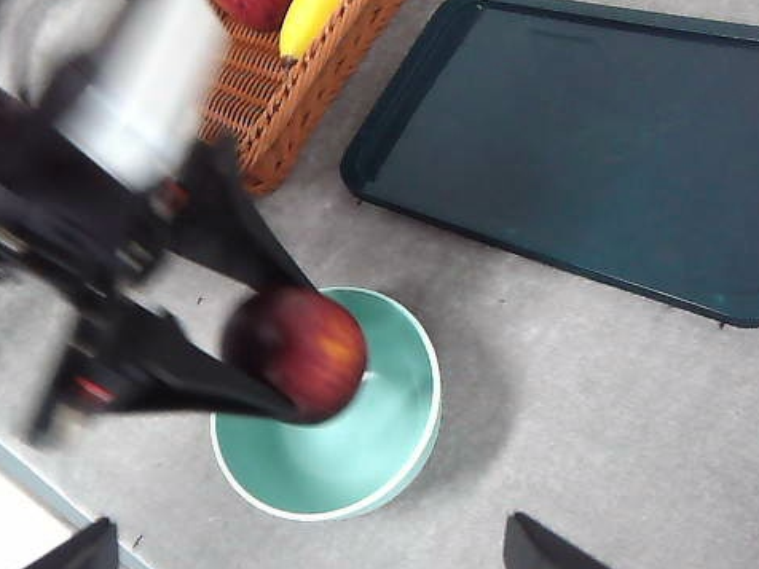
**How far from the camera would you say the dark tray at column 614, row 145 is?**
About 39.2 centimetres

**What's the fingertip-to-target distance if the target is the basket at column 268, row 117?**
About 35.6 centimetres

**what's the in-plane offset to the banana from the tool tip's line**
Left by 0.1 centimetres; up by 11.7 centimetres

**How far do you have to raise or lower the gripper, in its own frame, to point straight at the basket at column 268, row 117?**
Up by 5.5 centimetres

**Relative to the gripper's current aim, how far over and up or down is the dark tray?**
Right by 16.5 centimetres; up by 4.2 centimetres

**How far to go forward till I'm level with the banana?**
About 40.2 centimetres

